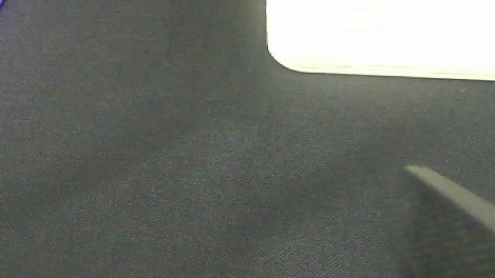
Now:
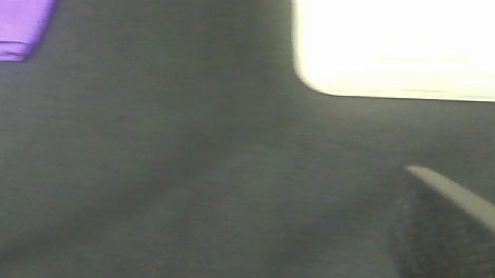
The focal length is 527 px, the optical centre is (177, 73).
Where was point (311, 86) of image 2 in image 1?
[279, 63]
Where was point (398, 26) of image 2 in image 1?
out of view
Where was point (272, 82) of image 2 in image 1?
[240, 59]
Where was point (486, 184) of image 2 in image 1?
[455, 159]
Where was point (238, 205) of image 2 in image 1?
[200, 180]
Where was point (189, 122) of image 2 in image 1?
[152, 97]
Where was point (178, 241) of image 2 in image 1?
[136, 216]
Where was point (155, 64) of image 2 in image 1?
[119, 40]
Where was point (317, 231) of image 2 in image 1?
[282, 205]
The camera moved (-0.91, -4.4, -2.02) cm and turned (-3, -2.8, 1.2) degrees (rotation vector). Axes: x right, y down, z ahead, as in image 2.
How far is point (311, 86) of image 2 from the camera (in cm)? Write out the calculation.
Same point in image 1: (279, 63)
Lens distortion: small
Corrected for the turn = (279, 63) rotated by (3, 2.8, -1.2) degrees = (306, 33)
Disparity in y = 33 - 86 = -53 px
Pixels from centre = 33 - 73 = -40 px
Depth = (focal length * move down - pixels from centre * move ahead) / disparity = (527 * (-4.4) - (-40) * (-2.02)) / (-53) = (-2318.8 - 80.8) / (-53) = -2399.6 / (-53) = 45.3 cm
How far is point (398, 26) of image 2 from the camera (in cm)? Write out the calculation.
Same point in image 1: out of view, so can't triangulate
Estimated depth ≈ 35.5 cm
